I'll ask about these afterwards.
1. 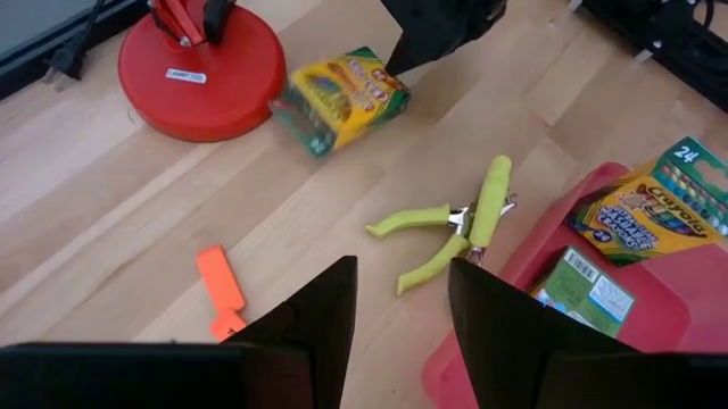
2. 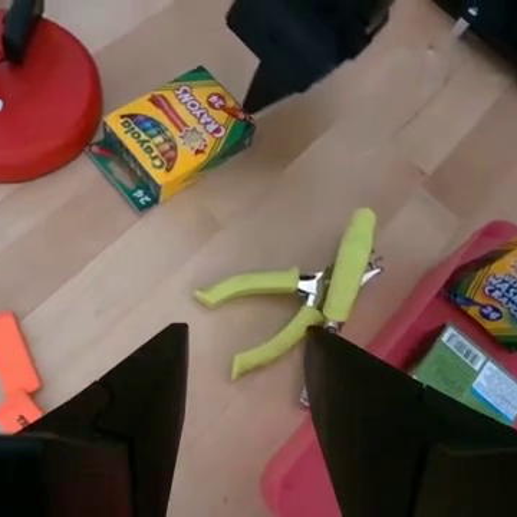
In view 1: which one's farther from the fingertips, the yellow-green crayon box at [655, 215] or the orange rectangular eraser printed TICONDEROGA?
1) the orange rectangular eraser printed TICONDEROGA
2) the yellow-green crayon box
2
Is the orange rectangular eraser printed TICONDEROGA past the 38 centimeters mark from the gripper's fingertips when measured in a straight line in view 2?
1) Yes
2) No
2
